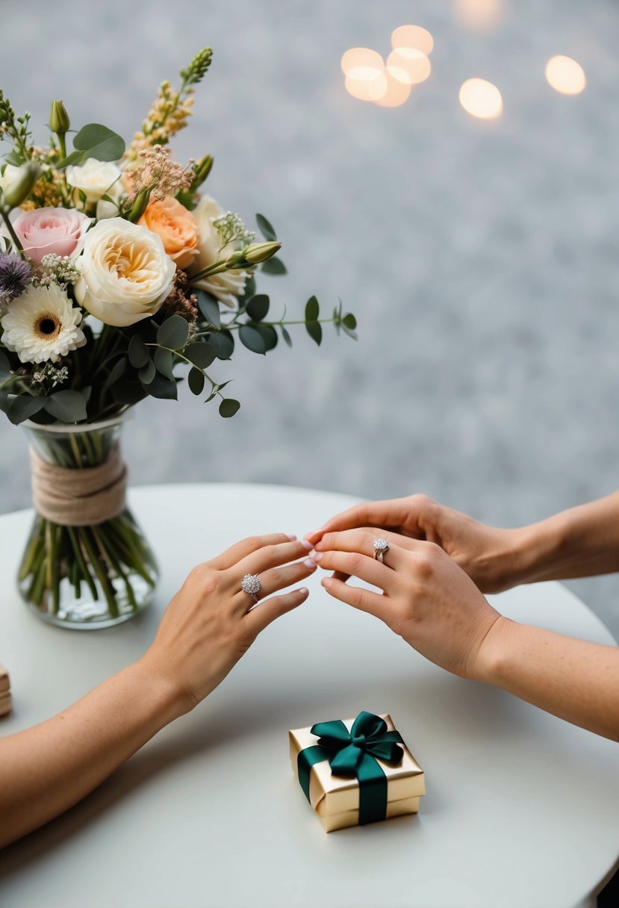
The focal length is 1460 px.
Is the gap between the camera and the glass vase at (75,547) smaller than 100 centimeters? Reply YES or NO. NO
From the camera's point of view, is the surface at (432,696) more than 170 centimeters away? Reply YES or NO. NO
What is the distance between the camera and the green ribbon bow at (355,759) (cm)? ~116 centimeters
